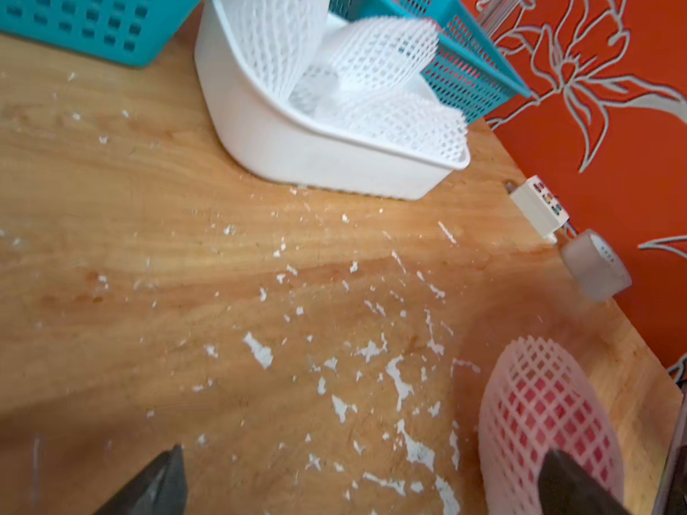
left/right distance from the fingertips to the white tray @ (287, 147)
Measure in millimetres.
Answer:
Left 50 millimeters.
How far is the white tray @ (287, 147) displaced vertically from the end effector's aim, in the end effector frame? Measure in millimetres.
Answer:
Up 33 millimeters.
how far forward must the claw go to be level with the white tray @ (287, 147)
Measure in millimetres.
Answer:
Approximately 187 millimeters.
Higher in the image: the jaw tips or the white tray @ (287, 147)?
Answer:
The white tray @ (287, 147).
